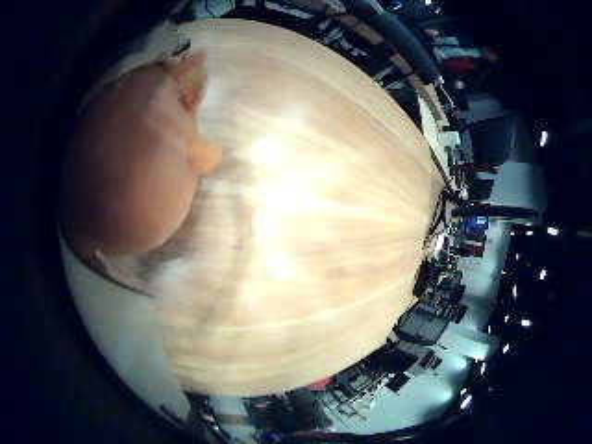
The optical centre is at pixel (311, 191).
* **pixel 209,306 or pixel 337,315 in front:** pixel 209,306
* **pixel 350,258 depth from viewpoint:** 7.4 in
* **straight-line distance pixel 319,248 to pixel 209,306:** 5.7 in
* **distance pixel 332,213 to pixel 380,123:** 7.5 in
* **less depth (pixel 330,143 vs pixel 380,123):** pixel 330,143
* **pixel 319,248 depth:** 6.4 in
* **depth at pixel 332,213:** 6.6 in
